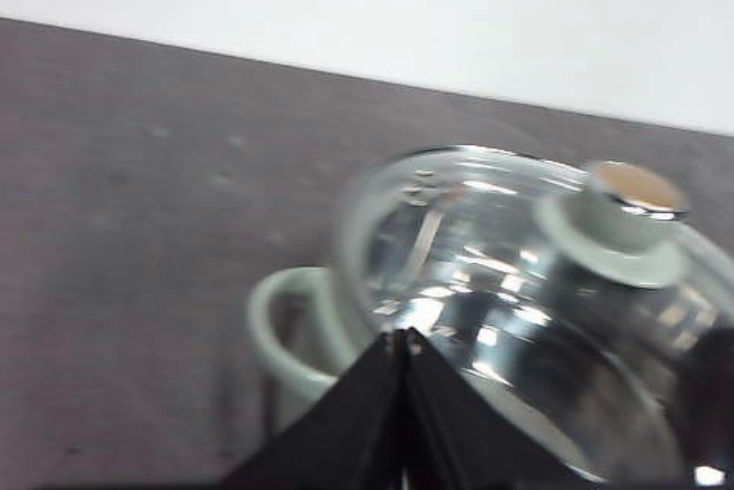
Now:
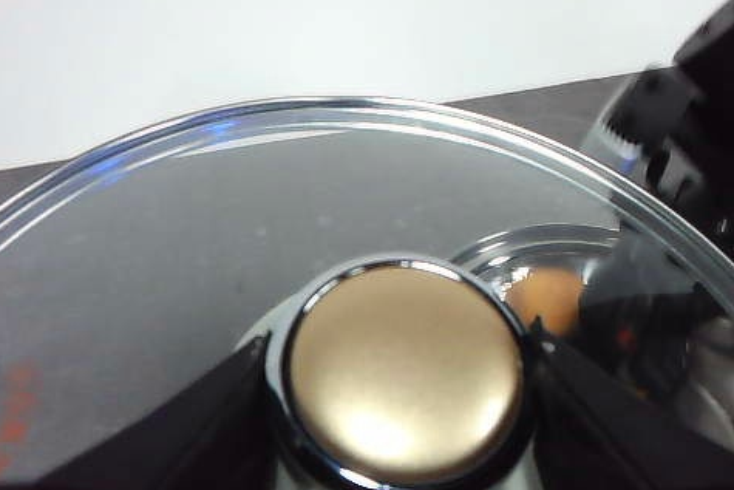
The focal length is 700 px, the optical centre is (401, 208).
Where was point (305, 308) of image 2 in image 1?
moved
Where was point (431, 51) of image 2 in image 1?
[397, 10]
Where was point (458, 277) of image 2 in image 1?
moved
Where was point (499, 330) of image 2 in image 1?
moved
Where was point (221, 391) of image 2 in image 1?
on the gripper
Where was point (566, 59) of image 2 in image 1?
[524, 67]
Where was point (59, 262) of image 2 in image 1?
out of view
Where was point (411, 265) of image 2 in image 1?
moved
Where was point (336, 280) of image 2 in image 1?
moved
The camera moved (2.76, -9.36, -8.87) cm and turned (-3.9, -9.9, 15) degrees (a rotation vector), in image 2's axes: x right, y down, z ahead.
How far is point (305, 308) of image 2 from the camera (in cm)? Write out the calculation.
Same point in image 1: it moved, so can't triangulate
Depth by eye ≈ 11.6 cm
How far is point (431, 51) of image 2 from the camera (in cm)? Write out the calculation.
Same point in image 1: (397, 10)
Lens distortion: small
Corrected for the turn = (397, 10) rotated by (3.9, 9.9, -15) degrees = (459, -52)
Parallax in y = -52 - 51 = -103 px
Pixels from centre = -52 - 208 = -260 px
Depth = (focal length · move down - pixels from centre · move ahead) / parallax = (700 · (-9.36) - (-260) · (-8.87)) / (-103) = (-6552 - 2306.2) / (-103) = -8858.2 / (-103) = 86.0 cm
